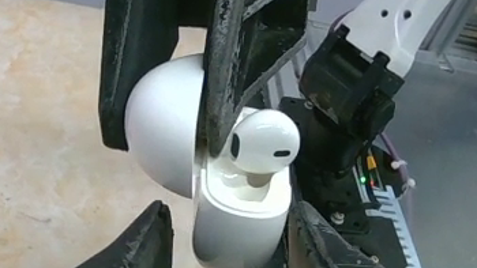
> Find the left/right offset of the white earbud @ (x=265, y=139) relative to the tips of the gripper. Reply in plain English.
The off-center distance of the white earbud @ (x=265, y=139) from the gripper centerline is 0.7 cm to the right.
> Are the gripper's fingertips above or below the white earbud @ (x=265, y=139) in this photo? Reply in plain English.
The gripper's fingertips appear below the white earbud @ (x=265, y=139) in the photo.
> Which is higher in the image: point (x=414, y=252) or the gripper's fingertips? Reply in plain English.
The gripper's fingertips are higher in the image.
